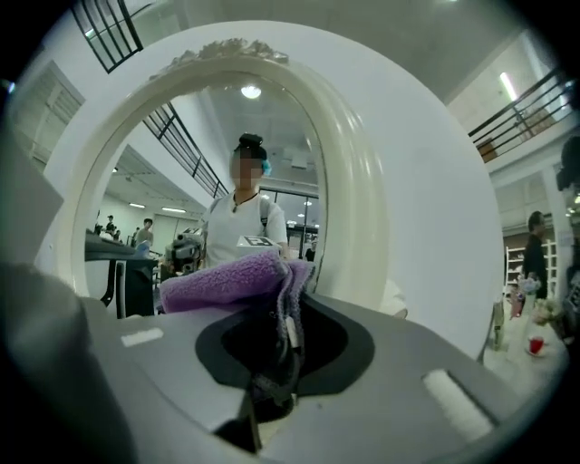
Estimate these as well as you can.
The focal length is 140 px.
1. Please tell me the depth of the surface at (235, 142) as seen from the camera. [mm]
4428 mm
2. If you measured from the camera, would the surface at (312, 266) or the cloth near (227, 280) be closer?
the cloth near (227, 280)
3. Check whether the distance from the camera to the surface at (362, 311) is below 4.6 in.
yes
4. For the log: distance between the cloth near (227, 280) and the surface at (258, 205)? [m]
0.576 m
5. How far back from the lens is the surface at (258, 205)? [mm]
628 mm
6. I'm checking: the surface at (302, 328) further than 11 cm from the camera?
no
